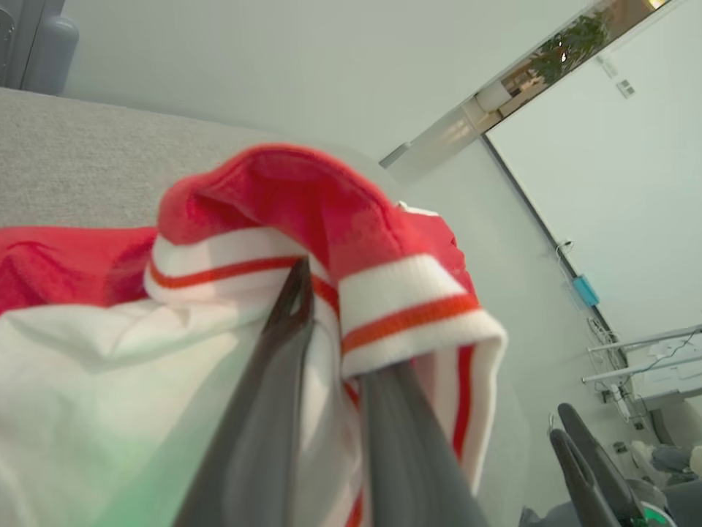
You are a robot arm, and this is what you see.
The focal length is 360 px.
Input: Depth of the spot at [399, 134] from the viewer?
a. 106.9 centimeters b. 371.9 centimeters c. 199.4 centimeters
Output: a
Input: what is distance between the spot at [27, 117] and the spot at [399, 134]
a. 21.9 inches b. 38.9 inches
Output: b
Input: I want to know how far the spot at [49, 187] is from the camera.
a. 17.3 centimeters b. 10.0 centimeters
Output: a
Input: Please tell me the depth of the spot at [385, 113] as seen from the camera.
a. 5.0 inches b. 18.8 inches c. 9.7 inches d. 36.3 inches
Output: d
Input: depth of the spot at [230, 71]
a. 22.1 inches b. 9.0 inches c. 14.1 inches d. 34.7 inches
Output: a
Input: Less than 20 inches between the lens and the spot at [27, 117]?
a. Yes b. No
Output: a
